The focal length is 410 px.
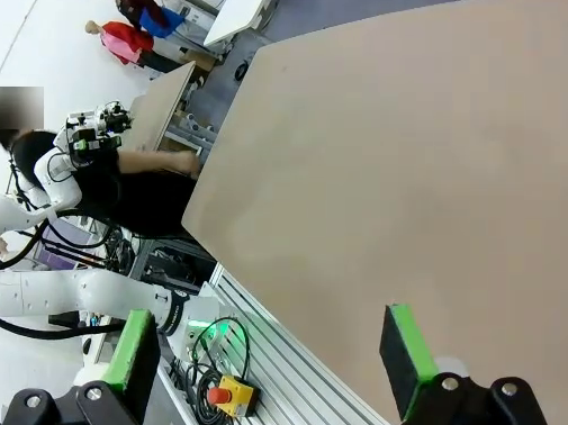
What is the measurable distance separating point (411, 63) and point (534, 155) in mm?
290

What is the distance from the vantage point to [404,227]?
52.5cm

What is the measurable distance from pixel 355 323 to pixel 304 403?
0.298 meters

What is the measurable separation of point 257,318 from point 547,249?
717mm

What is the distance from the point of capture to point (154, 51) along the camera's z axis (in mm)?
4812

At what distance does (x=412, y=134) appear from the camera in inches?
22.29

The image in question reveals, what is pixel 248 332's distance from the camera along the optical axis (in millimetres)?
961

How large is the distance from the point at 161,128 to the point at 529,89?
1794 mm

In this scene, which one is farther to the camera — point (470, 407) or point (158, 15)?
point (158, 15)

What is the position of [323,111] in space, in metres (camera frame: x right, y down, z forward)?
(0.078, -0.195, 0.778)

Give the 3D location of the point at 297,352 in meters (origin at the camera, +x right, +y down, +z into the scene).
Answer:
(0.030, 0.284, 0.801)

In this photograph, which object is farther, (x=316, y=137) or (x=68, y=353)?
(x=68, y=353)

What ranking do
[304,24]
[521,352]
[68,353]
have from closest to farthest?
[521,352] → [304,24] → [68,353]

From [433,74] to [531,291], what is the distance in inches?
13.96

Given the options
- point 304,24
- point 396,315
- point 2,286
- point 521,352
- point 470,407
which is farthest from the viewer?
point 304,24

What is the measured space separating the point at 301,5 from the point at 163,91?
174.2 cm

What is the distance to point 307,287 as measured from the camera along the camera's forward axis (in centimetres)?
63.6

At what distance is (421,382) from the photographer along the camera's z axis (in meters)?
0.098

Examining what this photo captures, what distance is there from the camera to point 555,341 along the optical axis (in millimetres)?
316

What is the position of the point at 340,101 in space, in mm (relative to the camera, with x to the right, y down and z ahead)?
(106, -205, 740)

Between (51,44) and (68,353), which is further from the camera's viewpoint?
(51,44)

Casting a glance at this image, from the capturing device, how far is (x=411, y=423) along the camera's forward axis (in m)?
0.083

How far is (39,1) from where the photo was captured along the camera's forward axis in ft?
12.757
